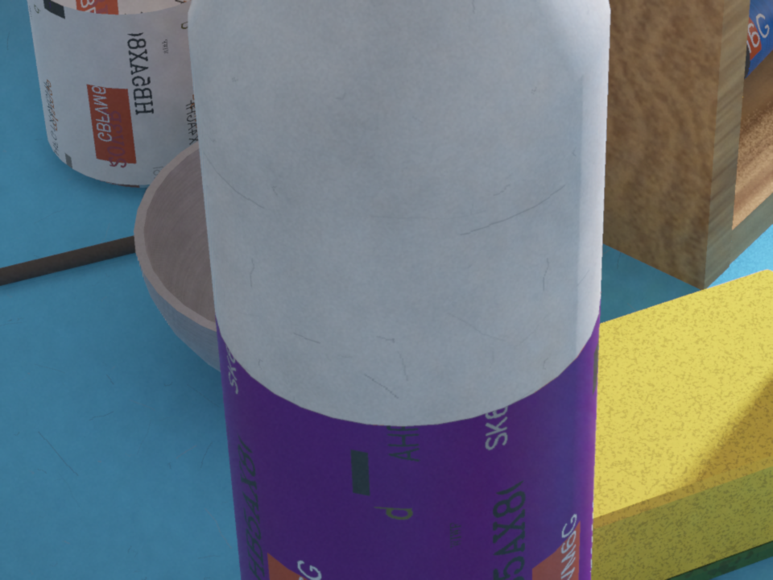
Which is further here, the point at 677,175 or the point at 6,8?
the point at 6,8

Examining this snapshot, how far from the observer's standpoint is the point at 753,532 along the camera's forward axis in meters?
0.71

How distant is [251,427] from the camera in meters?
0.57

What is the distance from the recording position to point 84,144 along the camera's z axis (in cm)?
84.9

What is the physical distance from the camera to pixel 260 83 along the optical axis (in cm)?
50.6

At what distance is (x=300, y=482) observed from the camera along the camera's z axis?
572 millimetres

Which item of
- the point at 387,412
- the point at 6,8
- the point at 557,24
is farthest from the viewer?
the point at 6,8

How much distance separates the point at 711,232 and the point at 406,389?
278 millimetres

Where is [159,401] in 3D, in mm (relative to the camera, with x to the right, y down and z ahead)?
(-70, 34, 783)

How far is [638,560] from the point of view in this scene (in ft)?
2.30

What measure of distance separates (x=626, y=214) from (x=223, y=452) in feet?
0.51

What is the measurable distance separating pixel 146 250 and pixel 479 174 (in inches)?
10.91

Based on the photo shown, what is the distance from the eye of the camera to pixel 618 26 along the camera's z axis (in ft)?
2.54

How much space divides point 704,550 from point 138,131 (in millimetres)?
247

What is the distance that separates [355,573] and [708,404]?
0.551 feet

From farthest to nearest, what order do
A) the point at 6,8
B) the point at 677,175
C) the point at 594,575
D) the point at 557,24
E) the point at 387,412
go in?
the point at 6,8 → the point at 677,175 → the point at 594,575 → the point at 387,412 → the point at 557,24

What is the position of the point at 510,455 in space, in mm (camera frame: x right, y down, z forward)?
(27, 37, 564)

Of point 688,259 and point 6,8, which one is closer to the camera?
point 688,259

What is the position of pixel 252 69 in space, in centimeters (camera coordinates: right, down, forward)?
(-2.7, -4.4, 50.7)

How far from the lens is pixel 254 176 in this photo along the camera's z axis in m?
0.52

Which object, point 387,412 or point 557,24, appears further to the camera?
point 387,412

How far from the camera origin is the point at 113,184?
0.86 m

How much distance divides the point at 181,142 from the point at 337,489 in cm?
29.9
